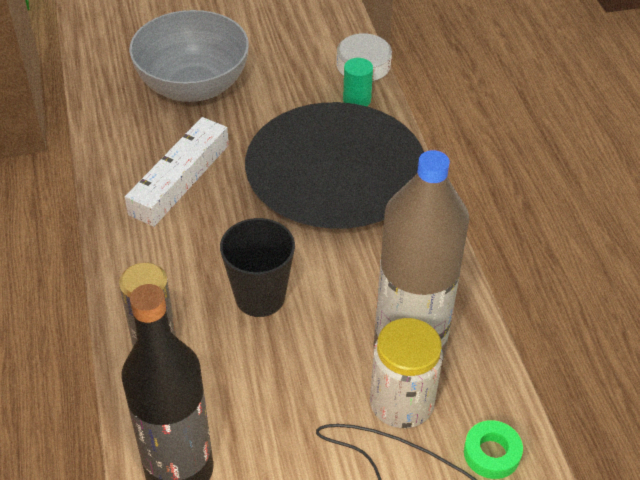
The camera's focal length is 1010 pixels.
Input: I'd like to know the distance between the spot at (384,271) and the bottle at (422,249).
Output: 3.2 inches
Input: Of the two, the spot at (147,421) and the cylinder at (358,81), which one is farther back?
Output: the cylinder at (358,81)
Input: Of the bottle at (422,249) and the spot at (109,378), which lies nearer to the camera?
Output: the bottle at (422,249)
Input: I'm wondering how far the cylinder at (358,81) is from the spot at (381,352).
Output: 21.1 inches
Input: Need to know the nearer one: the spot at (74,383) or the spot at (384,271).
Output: the spot at (384,271)
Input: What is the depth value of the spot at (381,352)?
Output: 42.2 inches
